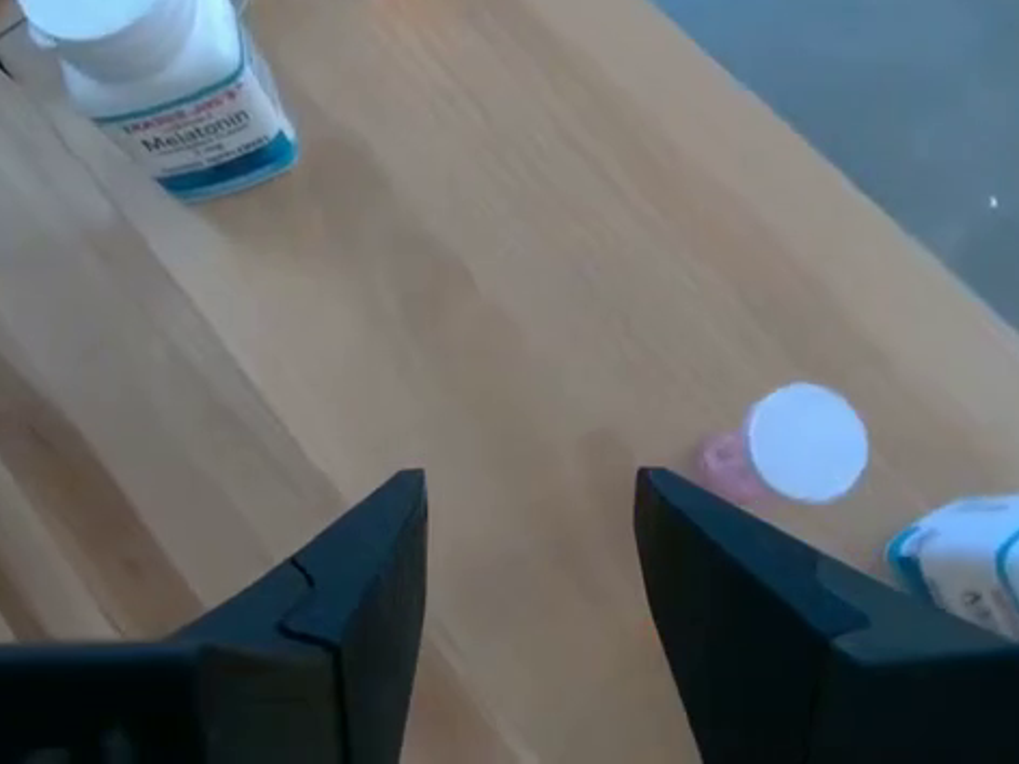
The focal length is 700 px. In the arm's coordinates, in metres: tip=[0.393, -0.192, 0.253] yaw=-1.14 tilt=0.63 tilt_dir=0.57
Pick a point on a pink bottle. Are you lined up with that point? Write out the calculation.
Pink bottle: pixel (786, 449)
Going straight down, the gripper lands at: (546, 530)
Error right in the image ≈ 0.054 m
Error up in the image ≈ 0.015 m
Image right, in the arm's axes = (cos(yaw), sin(yaw)) = (cos(-1.14), sin(-1.14)) = (0.418, -0.909)
Image up, in the arm's axes = (-sin(yaw), cos(yaw)) = (0.909, 0.418)
Move = error right × image right + error up × image up = 0.054 × (0.418, -0.909) + 0.015 × (0.909, 0.418) = (0.036, -0.043) m
Goal = tip + move = (0.393, -0.192) + (0.036, -0.043) = (0.429, -0.235) m
Length of the move = √(0.036² + (-0.043)²) = 0.056 m
Lined up (within 0.02 m)? 0.056 ≥ 0.02, so no
